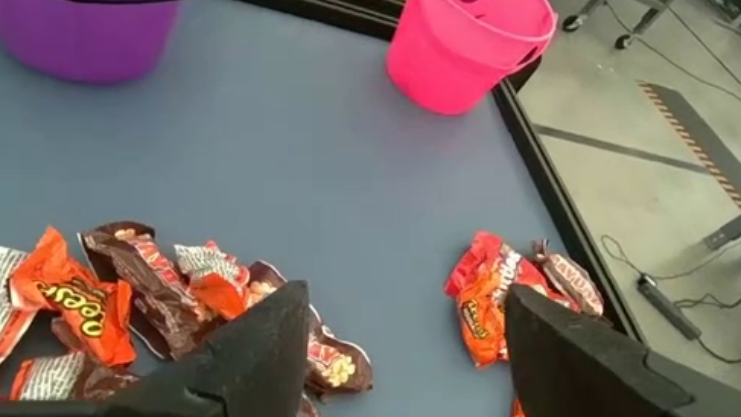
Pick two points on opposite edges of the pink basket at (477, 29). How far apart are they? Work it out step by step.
Real size ~ 12.2 cm
Edges: (405, 8), (525, 63)
Size in the image = sqrt((525 - 405)**2 + (63 - 8)**2) = 132 px
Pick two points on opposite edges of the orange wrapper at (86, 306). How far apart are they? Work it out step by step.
Real size ~ 6.0 cm
Edges: (25, 260), (129, 338)
Size in the image = sqrt((129 - 25)**2 + (338 - 260)**2) = 130 px
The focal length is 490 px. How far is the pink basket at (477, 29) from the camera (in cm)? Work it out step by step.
Distance from the camera = focal length * real size / size in the image = 490 * 12.2 / 132 = 45.3 cm
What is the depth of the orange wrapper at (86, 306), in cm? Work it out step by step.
Distance from the camera = focal length * real size / size in the image = 490 * 6.0 / 130 = 22.6 cm
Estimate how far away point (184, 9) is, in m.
0.44
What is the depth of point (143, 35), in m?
0.33
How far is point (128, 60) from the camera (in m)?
0.34
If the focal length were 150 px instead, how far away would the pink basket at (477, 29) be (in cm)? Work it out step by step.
Distance from the camera = focal length * real size / size in the image = 150 * 12.2 / 132 = 13.9 cm
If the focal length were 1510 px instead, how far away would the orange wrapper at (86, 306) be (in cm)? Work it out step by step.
Distance from the camera = focal length * real size / size in the image = 1510 * 6.0 / 130 = 69.7 cm
